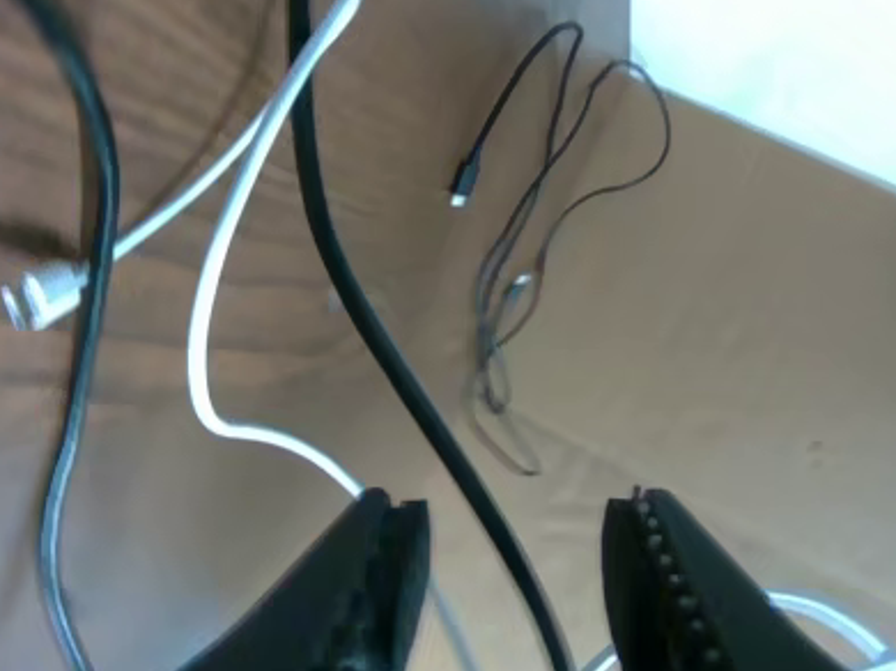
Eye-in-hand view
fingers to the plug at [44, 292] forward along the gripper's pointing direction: 7.8cm
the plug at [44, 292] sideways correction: Left 10.7cm
